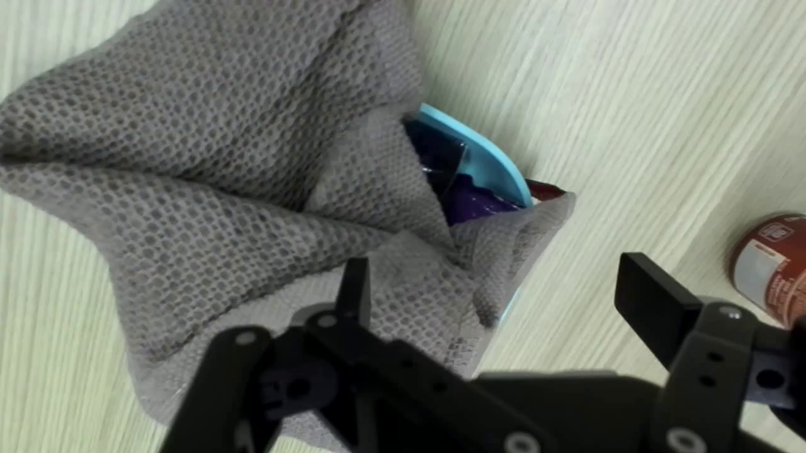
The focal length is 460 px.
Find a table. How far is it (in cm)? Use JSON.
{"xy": [630, 94], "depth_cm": 23.2}
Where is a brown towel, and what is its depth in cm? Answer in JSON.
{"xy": [252, 126], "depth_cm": 19.4}
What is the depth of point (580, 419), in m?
0.081
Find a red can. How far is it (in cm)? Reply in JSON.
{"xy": [774, 267], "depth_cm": 24.2}
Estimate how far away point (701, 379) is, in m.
0.084
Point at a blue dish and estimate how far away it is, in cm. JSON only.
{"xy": [490, 159], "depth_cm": 21.7}
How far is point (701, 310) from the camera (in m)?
0.116
